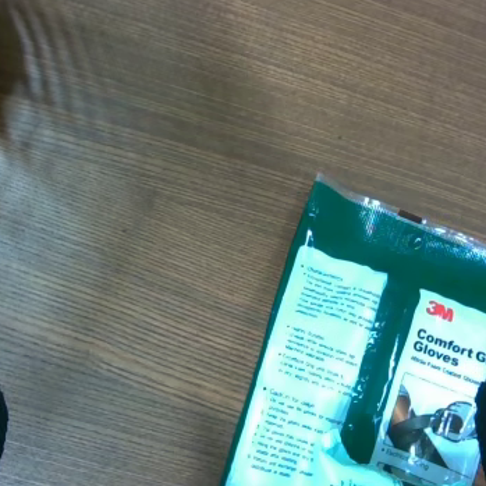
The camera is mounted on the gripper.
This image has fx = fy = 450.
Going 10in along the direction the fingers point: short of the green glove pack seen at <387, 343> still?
nope
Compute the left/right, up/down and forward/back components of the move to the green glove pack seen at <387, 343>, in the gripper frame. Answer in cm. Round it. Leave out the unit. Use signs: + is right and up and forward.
8, -8, 12
